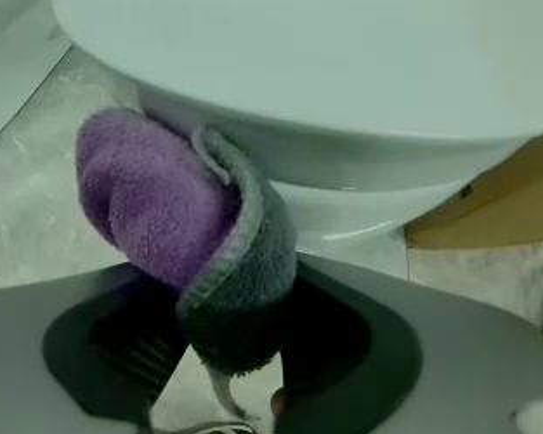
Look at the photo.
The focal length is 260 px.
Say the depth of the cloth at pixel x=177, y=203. Roughly 71 millimetres
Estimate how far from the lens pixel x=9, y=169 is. Roughly 522 millimetres
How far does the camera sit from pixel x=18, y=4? Roughly 380 millimetres
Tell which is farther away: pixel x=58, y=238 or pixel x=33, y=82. Pixel x=33, y=82
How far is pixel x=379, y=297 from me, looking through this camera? Roughly 71 millimetres
